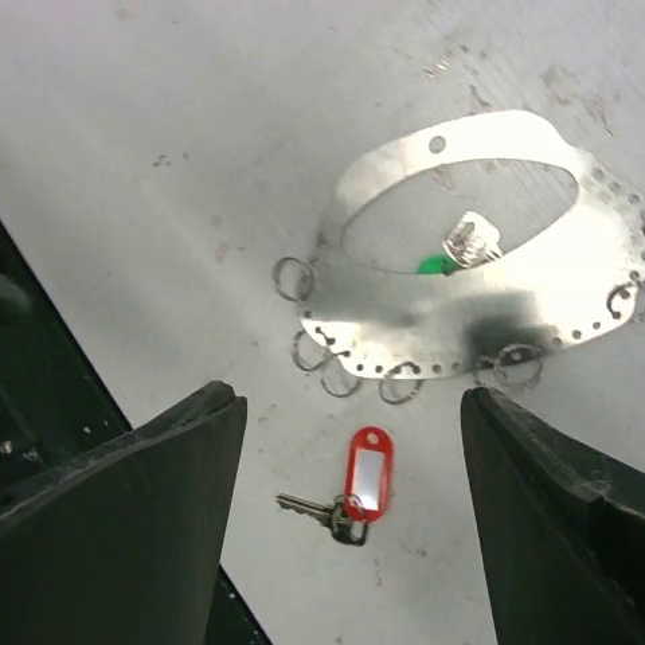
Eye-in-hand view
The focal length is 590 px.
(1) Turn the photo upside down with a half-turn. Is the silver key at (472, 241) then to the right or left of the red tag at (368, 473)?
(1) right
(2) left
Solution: (2) left
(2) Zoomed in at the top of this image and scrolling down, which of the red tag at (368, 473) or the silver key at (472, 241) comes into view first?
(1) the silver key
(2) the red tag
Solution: (1) the silver key
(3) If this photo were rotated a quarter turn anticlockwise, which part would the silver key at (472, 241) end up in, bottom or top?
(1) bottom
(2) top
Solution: (2) top
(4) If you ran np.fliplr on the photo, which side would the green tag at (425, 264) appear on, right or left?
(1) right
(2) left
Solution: (2) left
